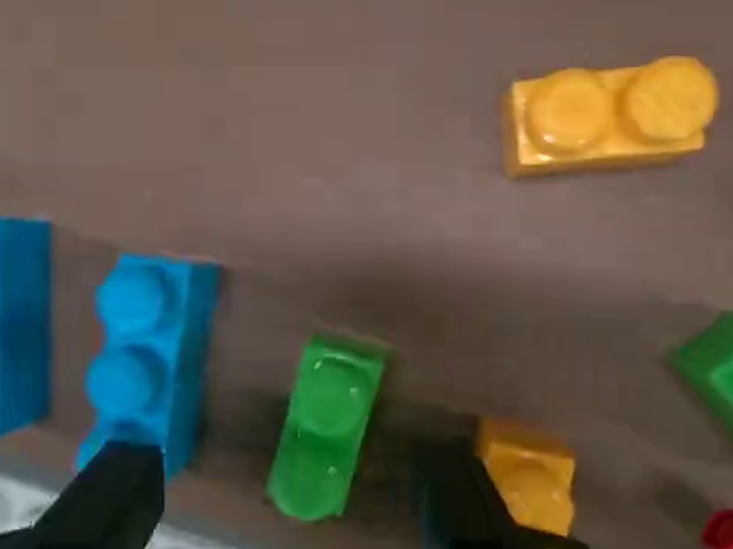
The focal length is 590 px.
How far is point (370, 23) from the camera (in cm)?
25.6
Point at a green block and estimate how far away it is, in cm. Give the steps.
Pixel: (324, 429)
Edges: (284, 418), (364, 440)
Size in the image = sqrt((364 - 284)^2 + (440 - 418)^2) = 83 px
Physical size ≈ 3.0 cm
Distance = focal length * physical size / size in the image = 590 * 3.0 / 83 = 21.3 cm
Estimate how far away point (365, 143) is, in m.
0.26
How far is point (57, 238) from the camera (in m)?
0.28
